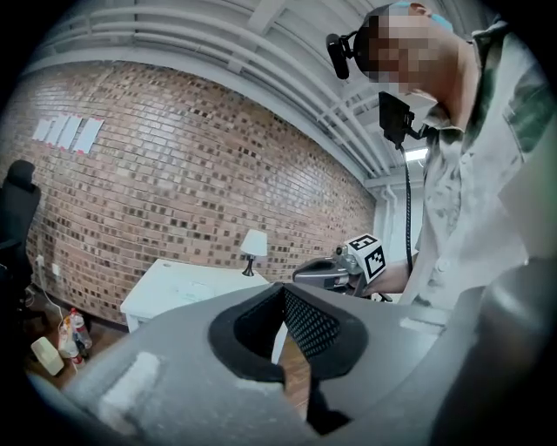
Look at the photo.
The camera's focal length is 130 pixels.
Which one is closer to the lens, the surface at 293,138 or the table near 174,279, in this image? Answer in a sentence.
Between the surface at 293,138 and the table near 174,279, the lens is nearest to the table near 174,279.
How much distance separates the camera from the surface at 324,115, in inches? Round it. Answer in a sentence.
From where the picture was taken, the surface at 324,115 is about 46 in away.
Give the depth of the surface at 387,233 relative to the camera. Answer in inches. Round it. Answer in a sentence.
In this image, the depth of the surface at 387,233 is roughly 85 in.
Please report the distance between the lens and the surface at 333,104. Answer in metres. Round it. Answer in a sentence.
The surface at 333,104 is at a depth of 1.03 m.
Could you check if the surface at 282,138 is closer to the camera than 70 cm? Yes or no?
No.
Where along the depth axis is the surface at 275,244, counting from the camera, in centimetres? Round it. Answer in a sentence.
The surface at 275,244 appears at a camera distance of 123 cm.
